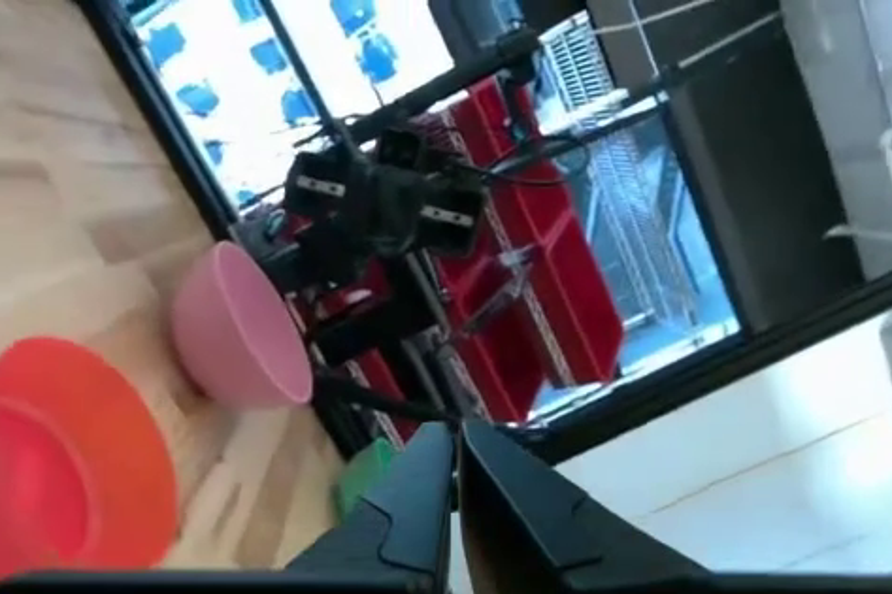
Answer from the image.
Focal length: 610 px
Input: Is the pink bowl near (238,346) positioned to the left or right of the gripper in this frame?
Output: left
Input: Find the depth of the pink bowl near (238,346). In cm, please.
Output: 46.4
